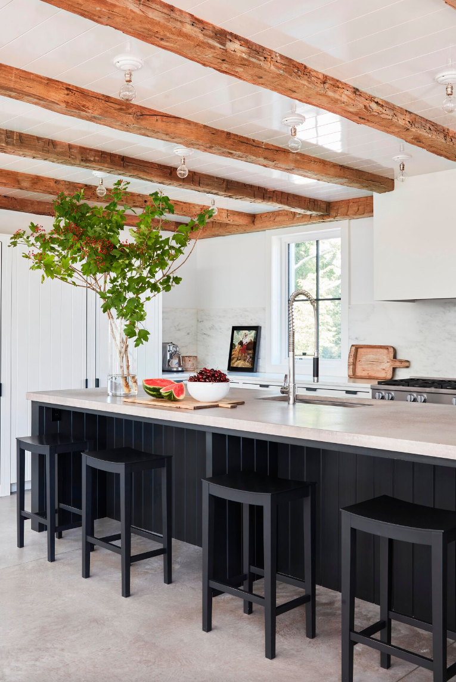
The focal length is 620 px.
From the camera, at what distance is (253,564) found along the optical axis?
3104 mm

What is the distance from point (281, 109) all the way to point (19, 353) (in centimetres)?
303

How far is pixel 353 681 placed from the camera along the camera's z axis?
2.30 meters

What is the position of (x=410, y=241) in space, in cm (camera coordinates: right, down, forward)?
(149, -81, 506)

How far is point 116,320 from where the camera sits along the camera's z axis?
3785 millimetres

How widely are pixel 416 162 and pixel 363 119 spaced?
53.6 inches

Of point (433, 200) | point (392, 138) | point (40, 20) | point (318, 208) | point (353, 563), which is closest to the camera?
point (353, 563)

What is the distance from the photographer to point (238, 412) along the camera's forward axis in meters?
2.90

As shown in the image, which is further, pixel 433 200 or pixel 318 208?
pixel 318 208

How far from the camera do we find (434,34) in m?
2.78

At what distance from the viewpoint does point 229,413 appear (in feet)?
9.44

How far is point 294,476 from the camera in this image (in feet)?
10.5

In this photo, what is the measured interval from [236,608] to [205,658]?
48 centimetres

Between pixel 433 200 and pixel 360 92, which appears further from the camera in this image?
pixel 433 200

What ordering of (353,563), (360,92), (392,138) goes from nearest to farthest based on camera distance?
(353,563)
(360,92)
(392,138)

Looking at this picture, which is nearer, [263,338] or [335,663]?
[335,663]

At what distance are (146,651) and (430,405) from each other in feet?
5.85

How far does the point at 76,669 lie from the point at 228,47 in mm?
2608

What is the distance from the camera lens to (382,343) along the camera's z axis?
19.3 ft

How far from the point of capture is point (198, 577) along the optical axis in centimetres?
331

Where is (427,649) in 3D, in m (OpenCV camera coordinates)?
(0.81, 1.25, 2.52)

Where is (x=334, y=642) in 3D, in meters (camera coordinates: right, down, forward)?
(0.45, 1.26, 2.60)

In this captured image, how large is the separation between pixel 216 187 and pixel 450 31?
2712mm
